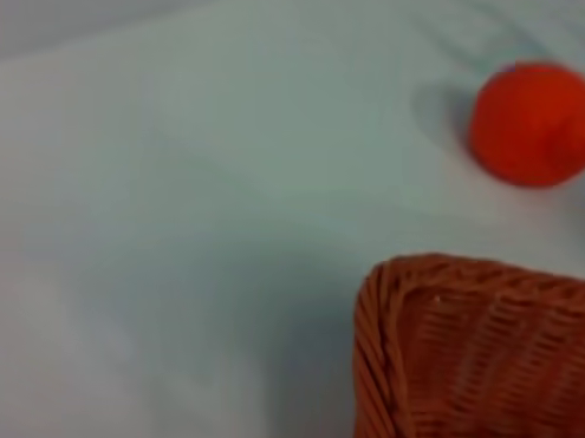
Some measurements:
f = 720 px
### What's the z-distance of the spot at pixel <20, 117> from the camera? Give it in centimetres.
38.7 cm

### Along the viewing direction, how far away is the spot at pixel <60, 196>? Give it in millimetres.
363 mm

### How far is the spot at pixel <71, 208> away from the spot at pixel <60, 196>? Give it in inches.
0.3 in

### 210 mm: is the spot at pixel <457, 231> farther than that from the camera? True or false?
true

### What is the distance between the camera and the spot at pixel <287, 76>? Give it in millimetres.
476 mm

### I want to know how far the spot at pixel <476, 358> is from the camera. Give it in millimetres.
320 mm

